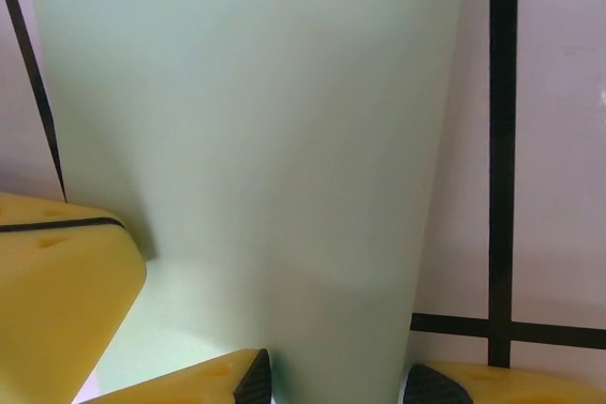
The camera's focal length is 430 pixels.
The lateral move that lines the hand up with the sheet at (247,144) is 1.9 cm to the left.
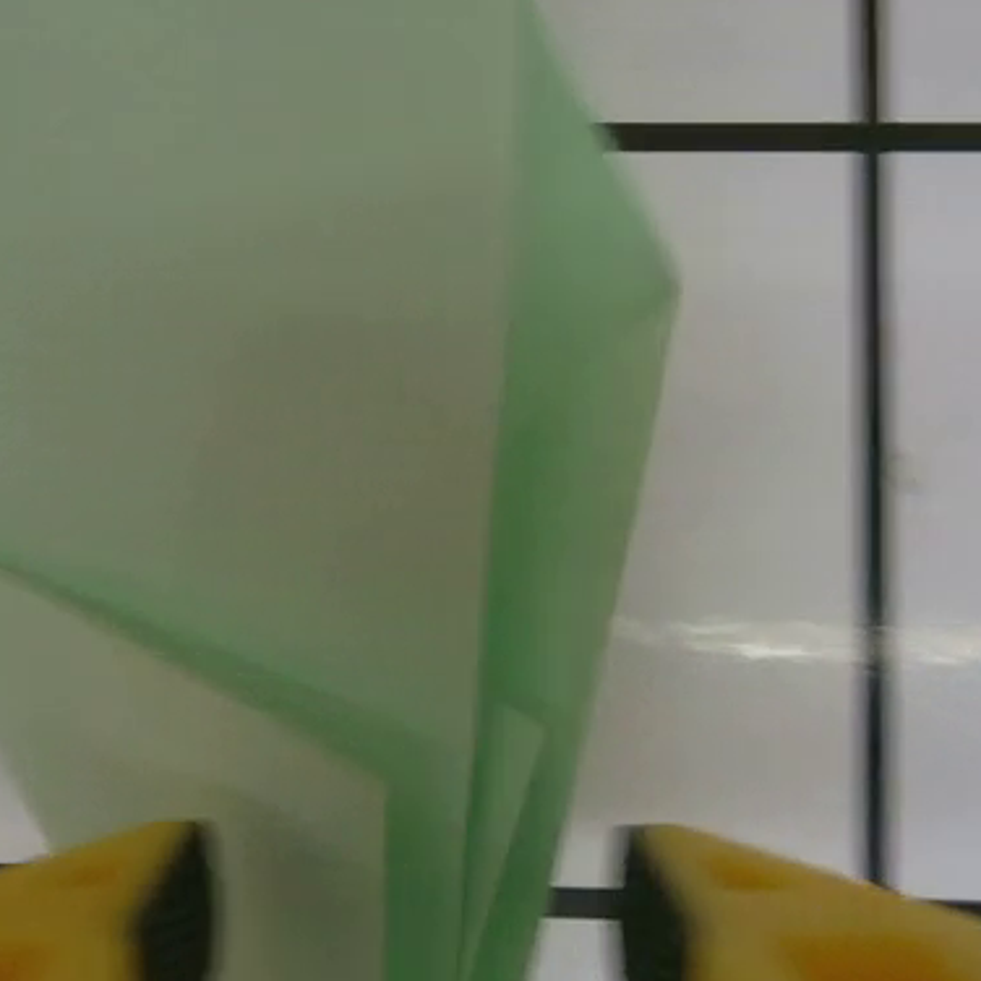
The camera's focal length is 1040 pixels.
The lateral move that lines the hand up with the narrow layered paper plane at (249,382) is 2.2 cm to the left.
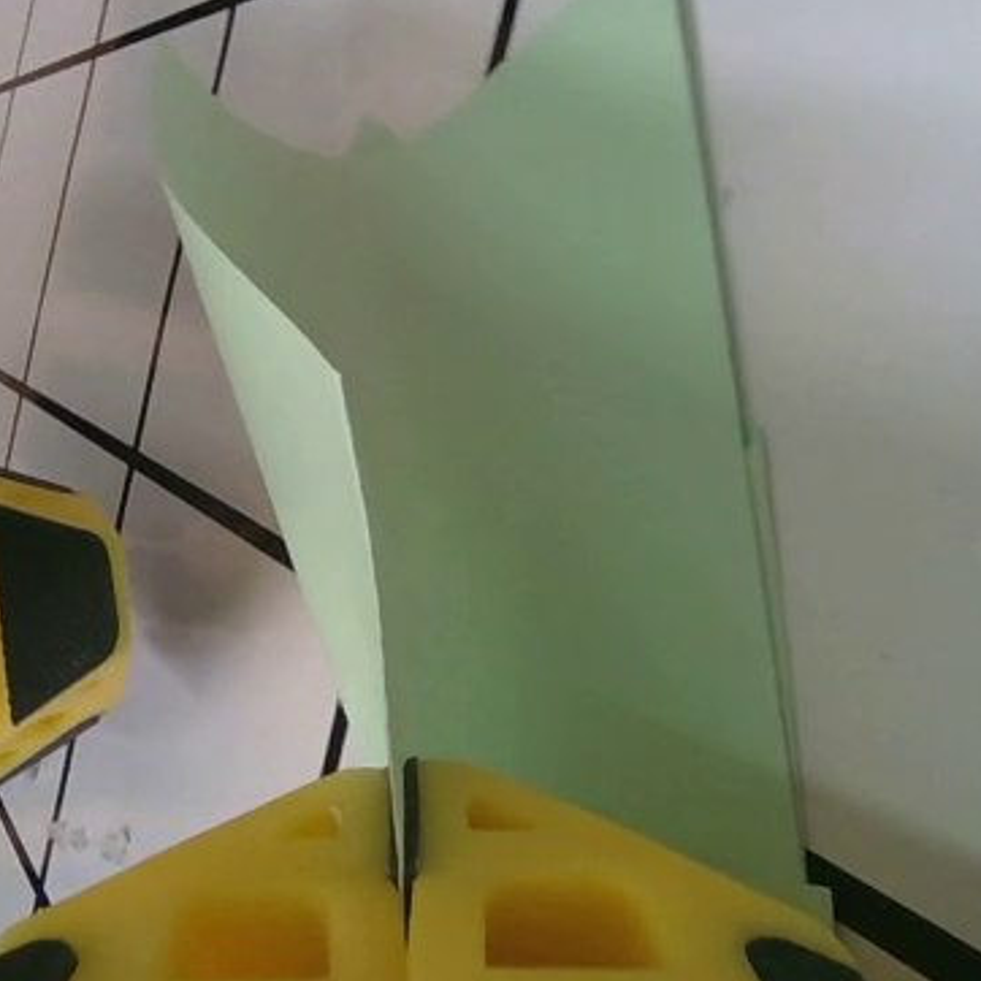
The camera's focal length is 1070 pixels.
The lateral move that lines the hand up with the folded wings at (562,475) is 1.8 cm to the right.
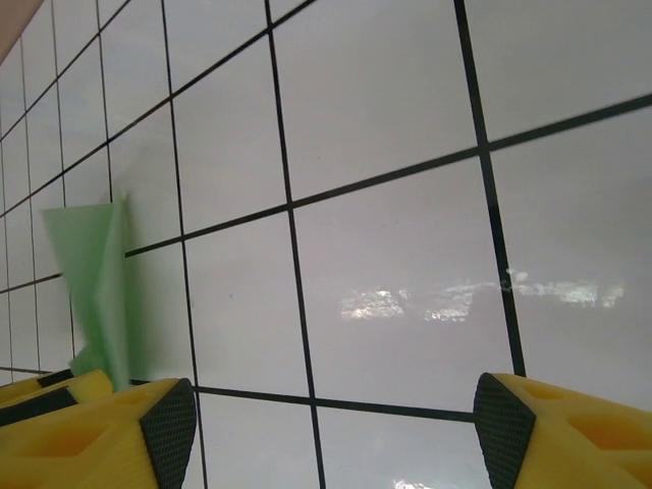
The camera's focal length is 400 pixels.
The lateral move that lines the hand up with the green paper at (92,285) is 18.7 cm to the left.
